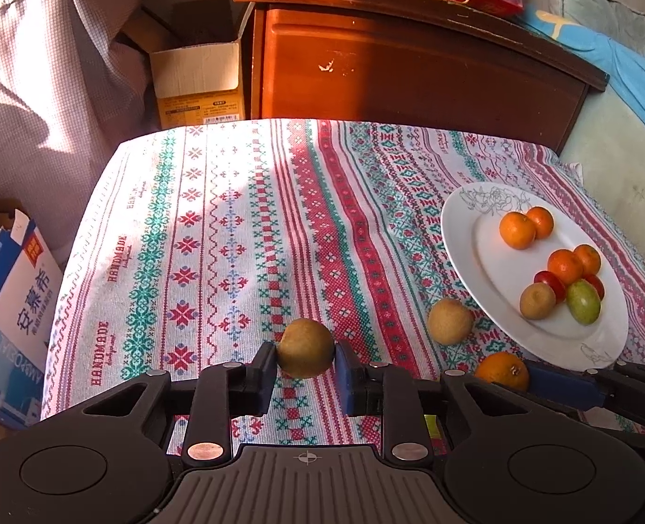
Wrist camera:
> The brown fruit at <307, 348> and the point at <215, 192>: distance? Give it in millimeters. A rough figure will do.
182 millimeters
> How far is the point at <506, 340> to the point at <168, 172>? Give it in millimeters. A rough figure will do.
302 millimeters
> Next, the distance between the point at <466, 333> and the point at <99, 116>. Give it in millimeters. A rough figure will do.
474 millimeters
